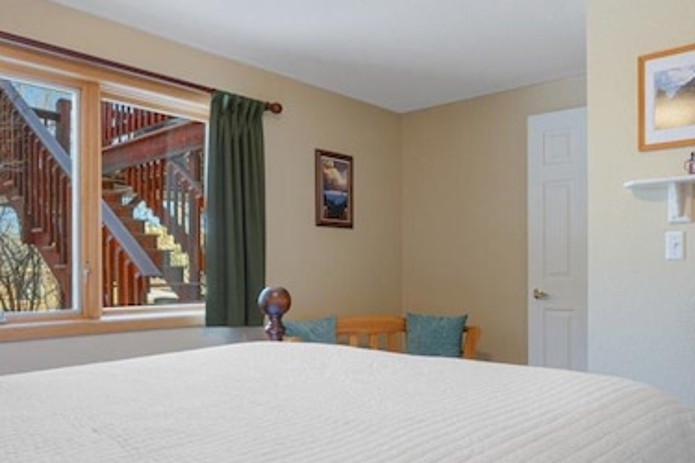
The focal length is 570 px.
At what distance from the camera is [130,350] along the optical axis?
2.97 m

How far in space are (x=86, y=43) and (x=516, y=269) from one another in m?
2.87

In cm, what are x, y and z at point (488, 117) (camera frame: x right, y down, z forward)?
(103, -82, 410)

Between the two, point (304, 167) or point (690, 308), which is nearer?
point (690, 308)

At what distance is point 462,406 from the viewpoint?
1019 mm

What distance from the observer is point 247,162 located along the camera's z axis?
3439 millimetres

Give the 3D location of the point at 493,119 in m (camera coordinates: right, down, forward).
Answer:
(1.06, -0.80, 4.06)

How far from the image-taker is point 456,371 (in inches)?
54.1

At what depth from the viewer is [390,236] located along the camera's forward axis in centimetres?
453

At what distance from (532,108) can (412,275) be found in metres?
1.57

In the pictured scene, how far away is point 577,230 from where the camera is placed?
11.7ft

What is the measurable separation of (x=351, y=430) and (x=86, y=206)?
8.02 feet

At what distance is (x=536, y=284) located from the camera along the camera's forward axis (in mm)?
3753

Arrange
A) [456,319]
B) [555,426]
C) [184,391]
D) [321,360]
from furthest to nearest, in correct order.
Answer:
[456,319], [321,360], [184,391], [555,426]

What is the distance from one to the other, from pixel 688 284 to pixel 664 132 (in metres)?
0.65

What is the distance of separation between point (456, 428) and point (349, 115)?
3.55 metres

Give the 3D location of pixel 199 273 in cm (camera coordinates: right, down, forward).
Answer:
(-85, 25, 344)

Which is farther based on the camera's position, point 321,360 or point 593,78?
point 593,78

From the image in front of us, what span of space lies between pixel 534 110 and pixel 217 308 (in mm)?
2423

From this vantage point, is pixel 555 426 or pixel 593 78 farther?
pixel 593 78

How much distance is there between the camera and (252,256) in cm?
342

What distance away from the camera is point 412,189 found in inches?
180

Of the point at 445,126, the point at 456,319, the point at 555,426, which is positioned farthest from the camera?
the point at 445,126
